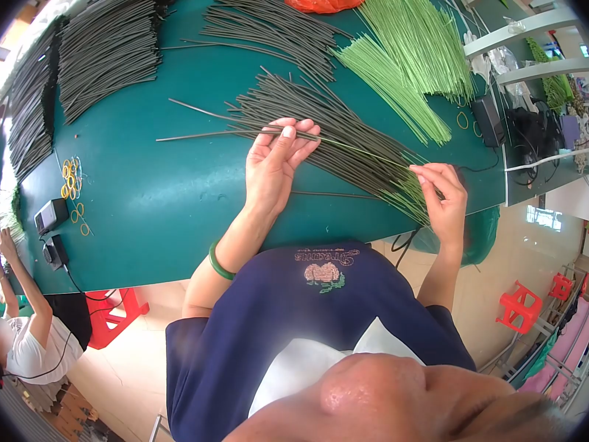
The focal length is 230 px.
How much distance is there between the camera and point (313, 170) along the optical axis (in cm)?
39.1

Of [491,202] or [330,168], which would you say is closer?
[330,168]

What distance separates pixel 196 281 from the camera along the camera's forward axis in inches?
13.34

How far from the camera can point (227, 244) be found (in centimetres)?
32.5

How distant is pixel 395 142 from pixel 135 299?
1330 millimetres

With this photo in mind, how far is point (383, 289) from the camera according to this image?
0.257m

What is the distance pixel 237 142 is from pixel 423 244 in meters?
0.670

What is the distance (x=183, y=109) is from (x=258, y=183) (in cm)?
21.1

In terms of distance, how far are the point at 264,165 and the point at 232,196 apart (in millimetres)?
109

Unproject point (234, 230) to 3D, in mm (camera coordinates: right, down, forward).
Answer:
(-87, 14, 321)

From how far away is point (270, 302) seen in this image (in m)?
0.236

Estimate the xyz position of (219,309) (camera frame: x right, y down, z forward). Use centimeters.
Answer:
(-8.8, 10.4, 24.3)

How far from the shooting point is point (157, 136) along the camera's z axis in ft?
1.087

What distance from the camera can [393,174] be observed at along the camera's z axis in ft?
1.216

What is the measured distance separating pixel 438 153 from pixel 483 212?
0.455 m

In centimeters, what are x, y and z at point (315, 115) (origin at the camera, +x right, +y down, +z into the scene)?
(3.4, -17.3, 34.2)

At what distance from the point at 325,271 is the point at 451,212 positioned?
20.5 cm

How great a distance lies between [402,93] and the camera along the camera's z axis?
0.361m

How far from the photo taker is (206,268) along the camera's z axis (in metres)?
0.343
